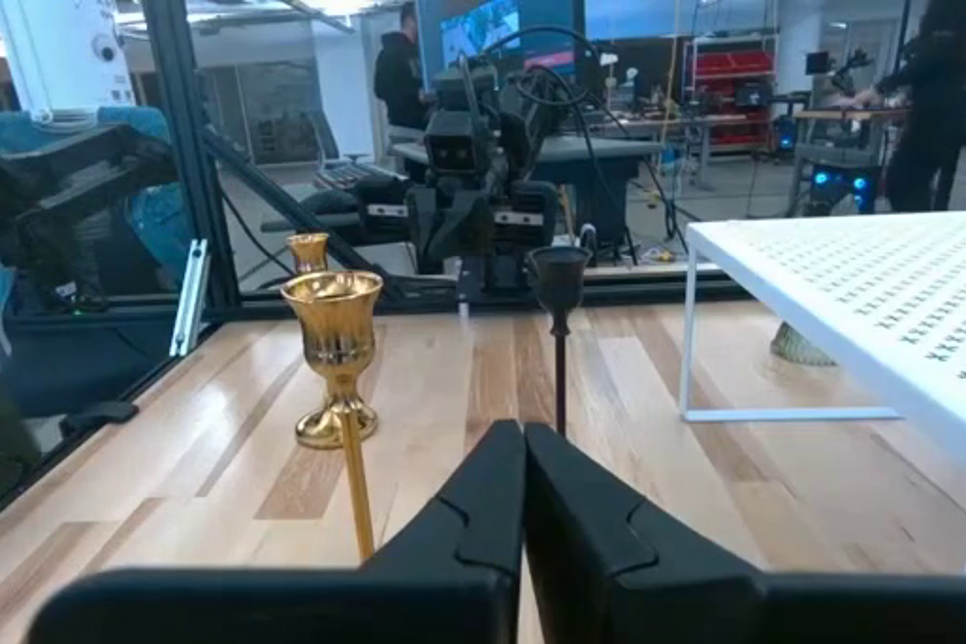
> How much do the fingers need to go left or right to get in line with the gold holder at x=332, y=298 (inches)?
2.1 inches left.
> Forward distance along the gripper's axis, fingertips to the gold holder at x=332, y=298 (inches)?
3.5 inches.
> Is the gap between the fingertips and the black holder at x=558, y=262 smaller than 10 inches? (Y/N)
Y.
